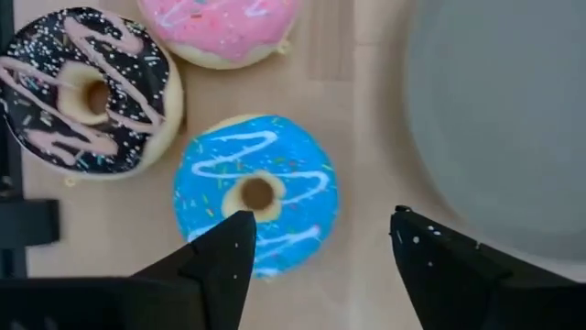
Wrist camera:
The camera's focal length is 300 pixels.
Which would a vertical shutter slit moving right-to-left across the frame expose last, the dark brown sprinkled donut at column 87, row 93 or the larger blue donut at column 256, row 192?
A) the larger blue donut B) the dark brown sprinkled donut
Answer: B) the dark brown sprinkled donut
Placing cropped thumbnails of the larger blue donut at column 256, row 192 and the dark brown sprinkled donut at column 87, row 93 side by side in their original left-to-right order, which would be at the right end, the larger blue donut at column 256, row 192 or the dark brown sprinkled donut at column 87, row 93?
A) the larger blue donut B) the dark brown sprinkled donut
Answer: A) the larger blue donut
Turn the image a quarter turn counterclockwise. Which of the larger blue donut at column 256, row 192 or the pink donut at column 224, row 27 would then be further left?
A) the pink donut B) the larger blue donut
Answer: A) the pink donut
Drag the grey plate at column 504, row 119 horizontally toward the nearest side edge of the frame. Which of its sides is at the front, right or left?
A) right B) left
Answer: A) right
